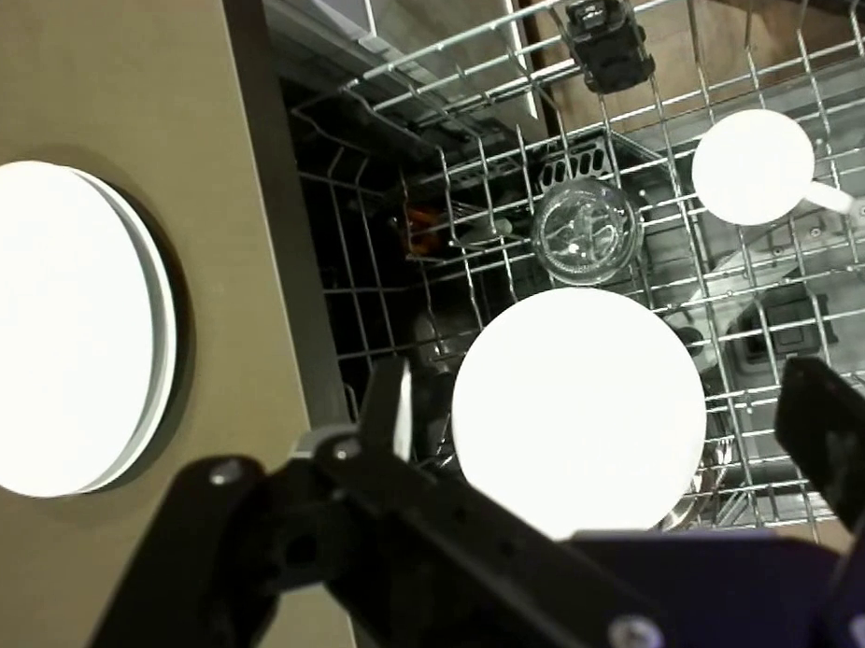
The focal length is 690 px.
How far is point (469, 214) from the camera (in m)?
0.68
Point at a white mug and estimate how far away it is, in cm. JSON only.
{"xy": [754, 167], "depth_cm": 49.5}
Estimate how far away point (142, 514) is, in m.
0.42
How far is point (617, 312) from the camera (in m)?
0.53
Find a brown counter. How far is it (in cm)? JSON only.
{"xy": [243, 290], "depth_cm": 38.4}
